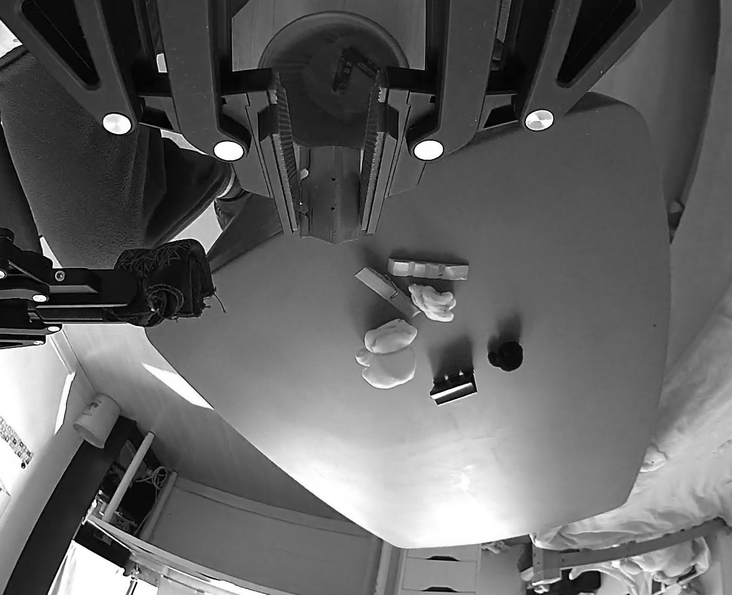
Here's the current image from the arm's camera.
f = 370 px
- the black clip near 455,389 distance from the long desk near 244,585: 137.6 cm
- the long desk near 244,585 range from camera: 103.8 cm
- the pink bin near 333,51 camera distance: 53.9 cm
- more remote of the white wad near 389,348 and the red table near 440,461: The red table
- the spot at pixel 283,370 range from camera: 35.9 cm
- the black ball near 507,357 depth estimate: 28.9 cm
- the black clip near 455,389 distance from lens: 31.1 cm
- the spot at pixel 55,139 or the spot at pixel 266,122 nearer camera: The spot at pixel 266,122
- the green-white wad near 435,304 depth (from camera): 26.6 cm
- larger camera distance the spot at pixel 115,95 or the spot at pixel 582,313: The spot at pixel 582,313
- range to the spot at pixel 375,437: 41.2 cm
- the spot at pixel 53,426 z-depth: 113.3 cm
